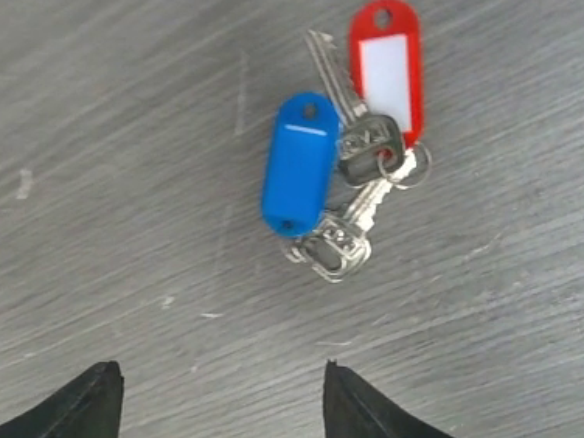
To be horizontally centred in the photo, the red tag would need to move left.
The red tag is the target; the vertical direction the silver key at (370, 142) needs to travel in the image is up.
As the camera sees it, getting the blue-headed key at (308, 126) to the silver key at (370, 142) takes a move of 0.8 inches to the right, 0.2 inches down and 0.1 inches back.
